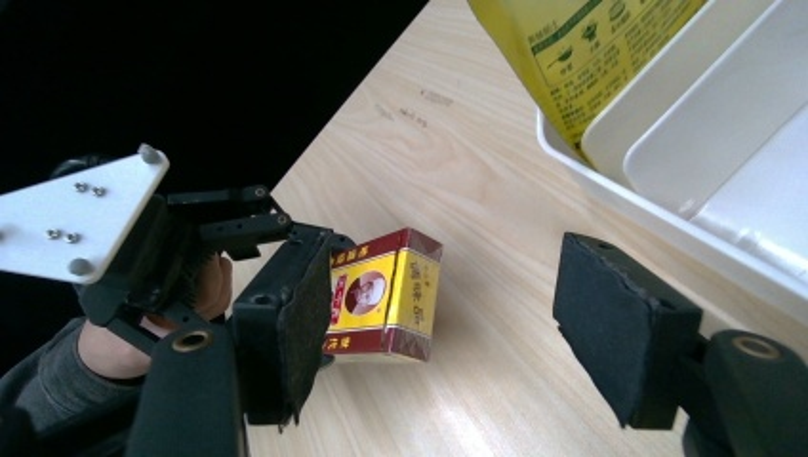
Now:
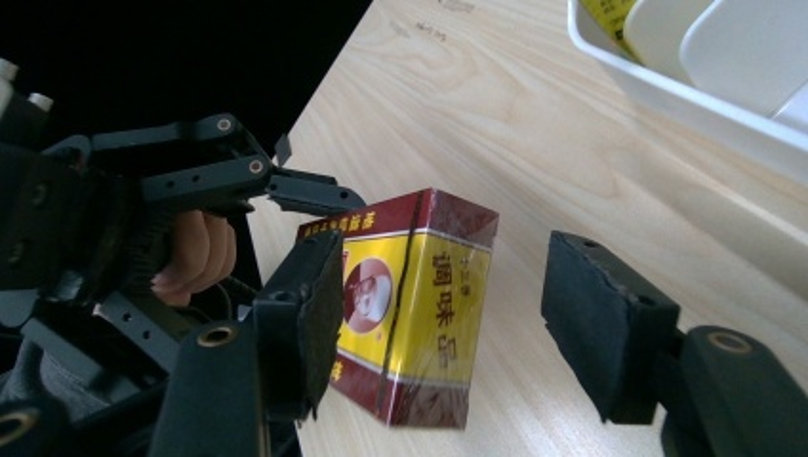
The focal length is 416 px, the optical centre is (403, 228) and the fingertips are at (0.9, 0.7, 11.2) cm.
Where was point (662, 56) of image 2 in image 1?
[610, 165]
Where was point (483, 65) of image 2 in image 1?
[459, 152]
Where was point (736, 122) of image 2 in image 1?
[665, 221]
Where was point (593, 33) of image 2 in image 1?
[557, 142]
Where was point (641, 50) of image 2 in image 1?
[594, 159]
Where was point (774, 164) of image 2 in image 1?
[695, 256]
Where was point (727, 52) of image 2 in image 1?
[656, 168]
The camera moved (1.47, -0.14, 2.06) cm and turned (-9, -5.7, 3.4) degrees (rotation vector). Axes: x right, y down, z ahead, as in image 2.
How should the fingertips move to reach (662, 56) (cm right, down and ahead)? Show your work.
Match in image 1: (610, 165)
Lens distortion: small, but the parallax is too slight for a reliable depth
Depth ≈ 13.0 cm
Right of the camera ≈ 8.2 cm
Down from the camera ≈ -5.5 cm
Offset = (right, down, depth) - fingertips = (8.2, -5.5, 13.0) - (0.9, 0.7, 11.2) = (7.3, -6.2, 1.8) cm
Between the fingers? no
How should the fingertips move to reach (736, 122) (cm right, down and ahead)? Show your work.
Match in image 1: (665, 221)
Lens distortion: small
Without the rotation = (665, 221) rotated by (9, 5.7, -3.4) degrees = (730, 134)
Disparity in y = 134 - 122 = 12 px
Pixels from centre = 134 - 228 = -94 px
Depth = (focal length * move down - pixels from centre * move ahead) / disparity = (416 * (-0.14) - (-94) * 2.06) / 12 = (-58.24 - (-193.64)) / 12 = 135.4 / 12 = 11.3 cm
Right of the camera = (x - centre x) * depth / focal length = (736 - 403) * 11.3 / 416 = 9.0 cm
Down from the camera = (y - centre y) * depth / focal length = (122 - 228) * 11.3 / 416 = -2.9 cm
Offset = (right, down, depth) - fingertips = (9.0, -2.9, 11.3) - (0.9, 0.7, 11.2) = (8.1, -3.6, 0.1) cm
Between the fingers? no
